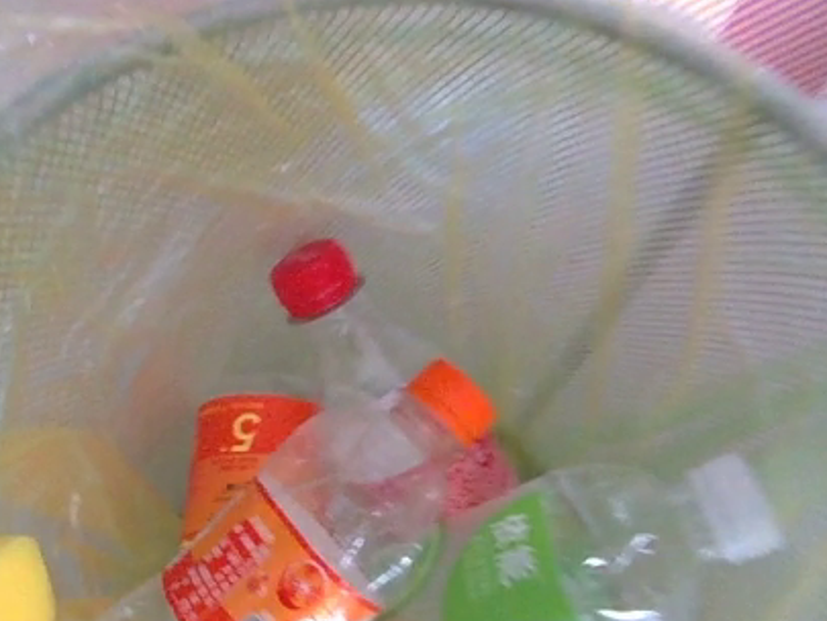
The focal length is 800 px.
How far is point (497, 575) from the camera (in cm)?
24.8
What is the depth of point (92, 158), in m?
0.20
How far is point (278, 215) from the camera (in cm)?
27.4
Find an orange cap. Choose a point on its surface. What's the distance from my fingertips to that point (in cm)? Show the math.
Where the fingertips would meet: pixel (450, 577), depth ~ 9.3 cm
Orange cap: pixel (444, 389), depth ~ 27.4 cm
Ahead = object depth - fingertip depth = 27.4 - 9.3 = 18.1 cm
Right of the fingertips ~ -0.1 cm
Down from the fingertips ~ 0.4 cm
Straight-line distance = sqrt(ahead**2 + right**2 + down**2) = sqrt(18.1**2 + (-0.1)**2 + 0.4**2) = 18.1 cm
